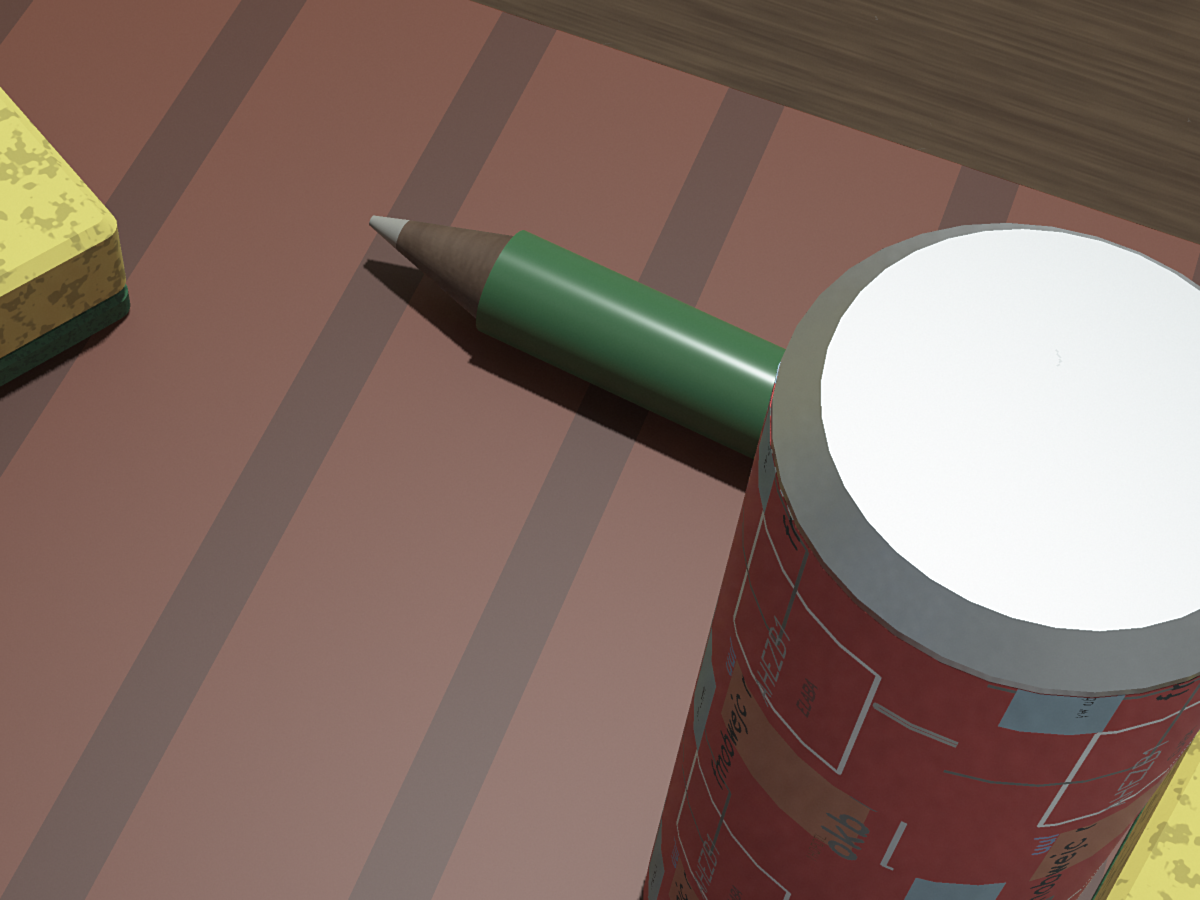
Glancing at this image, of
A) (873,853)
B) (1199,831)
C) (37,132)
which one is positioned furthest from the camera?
(37,132)

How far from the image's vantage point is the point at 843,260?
381 millimetres

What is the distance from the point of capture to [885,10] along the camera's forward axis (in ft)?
4.22

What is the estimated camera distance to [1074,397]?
0.20 metres

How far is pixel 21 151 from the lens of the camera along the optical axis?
34.9 centimetres

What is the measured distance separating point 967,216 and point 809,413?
19.8 centimetres

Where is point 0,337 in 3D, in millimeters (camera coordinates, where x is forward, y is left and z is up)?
(343, 95, 18)

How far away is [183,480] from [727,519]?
8.8 cm

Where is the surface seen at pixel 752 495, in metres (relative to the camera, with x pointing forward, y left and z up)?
(0.214, -0.015, -0.005)

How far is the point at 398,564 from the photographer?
0.34 metres

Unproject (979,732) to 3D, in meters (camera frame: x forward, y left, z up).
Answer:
(0.199, -0.035, -0.026)

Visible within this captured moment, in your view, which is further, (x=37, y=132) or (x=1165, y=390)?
(x=37, y=132)

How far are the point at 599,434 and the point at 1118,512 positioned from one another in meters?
0.17

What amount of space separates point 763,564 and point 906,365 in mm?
24

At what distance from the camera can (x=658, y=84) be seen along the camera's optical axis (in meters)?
0.40

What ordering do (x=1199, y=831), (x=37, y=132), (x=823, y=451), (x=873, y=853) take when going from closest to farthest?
(x=823, y=451), (x=873, y=853), (x=1199, y=831), (x=37, y=132)

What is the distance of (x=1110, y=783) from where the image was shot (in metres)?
0.21

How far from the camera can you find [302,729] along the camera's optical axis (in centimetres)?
32.4

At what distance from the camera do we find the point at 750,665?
223mm

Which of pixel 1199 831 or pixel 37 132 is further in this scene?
pixel 37 132

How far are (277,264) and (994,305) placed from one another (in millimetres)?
189

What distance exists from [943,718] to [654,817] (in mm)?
127

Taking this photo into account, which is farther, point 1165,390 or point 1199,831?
point 1199,831
